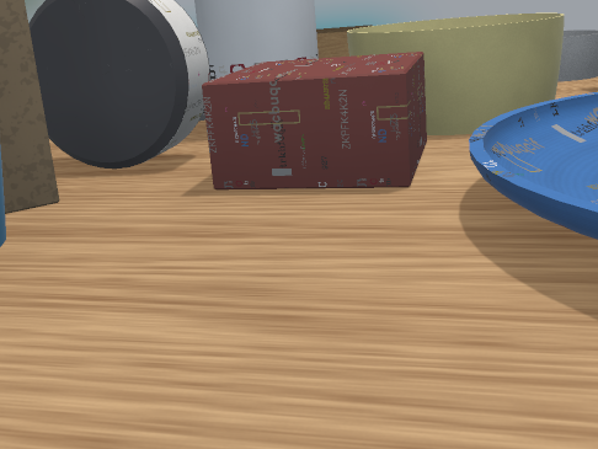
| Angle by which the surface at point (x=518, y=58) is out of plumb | 5° |
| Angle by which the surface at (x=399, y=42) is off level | 88° |
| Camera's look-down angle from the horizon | 18° |
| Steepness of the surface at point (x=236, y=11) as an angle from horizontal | 90° |
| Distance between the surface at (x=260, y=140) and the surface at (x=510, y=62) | 0.14 m |
